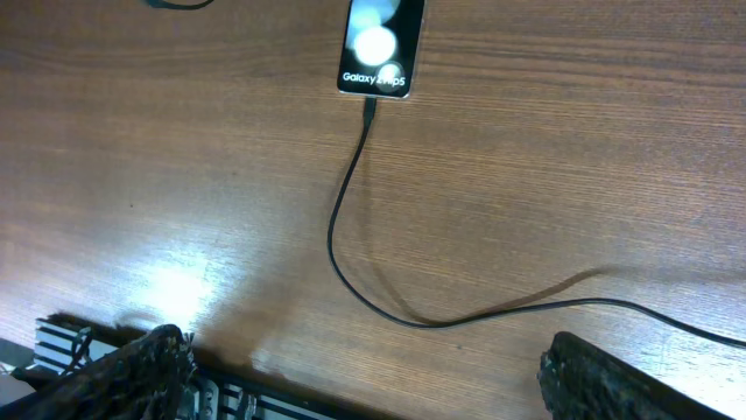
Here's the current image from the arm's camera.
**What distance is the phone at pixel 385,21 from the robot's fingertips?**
316 millimetres

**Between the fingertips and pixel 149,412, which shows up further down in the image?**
pixel 149,412

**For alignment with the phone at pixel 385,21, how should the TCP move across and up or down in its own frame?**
right: 12 millimetres / up: 84 millimetres

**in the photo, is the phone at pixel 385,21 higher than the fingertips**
yes

